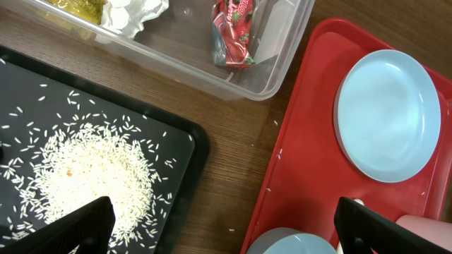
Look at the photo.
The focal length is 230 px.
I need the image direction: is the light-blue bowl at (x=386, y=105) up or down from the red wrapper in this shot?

down

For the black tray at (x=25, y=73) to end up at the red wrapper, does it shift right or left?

right

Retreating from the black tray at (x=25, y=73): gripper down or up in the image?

down

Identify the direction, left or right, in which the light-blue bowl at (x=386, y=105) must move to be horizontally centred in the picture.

left

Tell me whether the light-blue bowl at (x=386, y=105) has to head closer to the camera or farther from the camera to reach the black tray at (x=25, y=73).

closer

